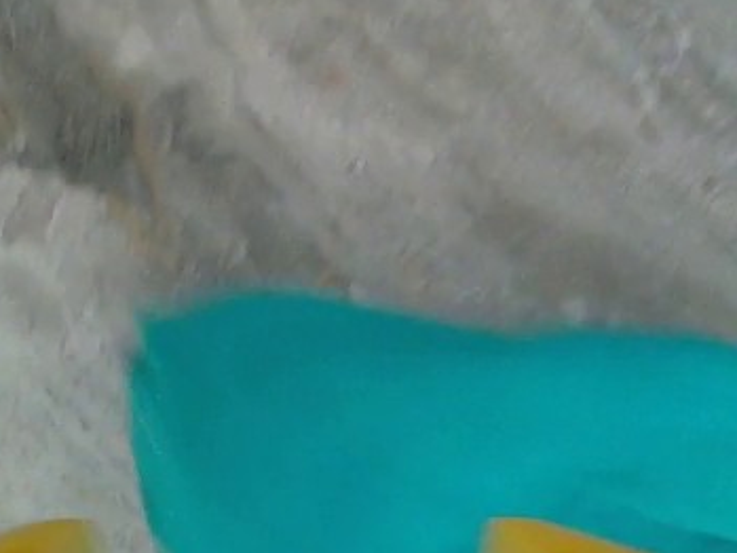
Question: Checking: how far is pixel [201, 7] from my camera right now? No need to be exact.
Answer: 27 centimeters

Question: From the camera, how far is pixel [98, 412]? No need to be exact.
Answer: 24 centimeters

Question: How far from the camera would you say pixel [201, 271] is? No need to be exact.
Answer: 25 centimeters

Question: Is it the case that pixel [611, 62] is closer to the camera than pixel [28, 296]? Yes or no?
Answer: no

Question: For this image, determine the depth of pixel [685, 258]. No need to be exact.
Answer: 33 centimeters

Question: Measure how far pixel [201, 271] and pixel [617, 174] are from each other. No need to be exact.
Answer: 16 centimeters

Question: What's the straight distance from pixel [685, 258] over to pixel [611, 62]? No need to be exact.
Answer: 8 centimeters

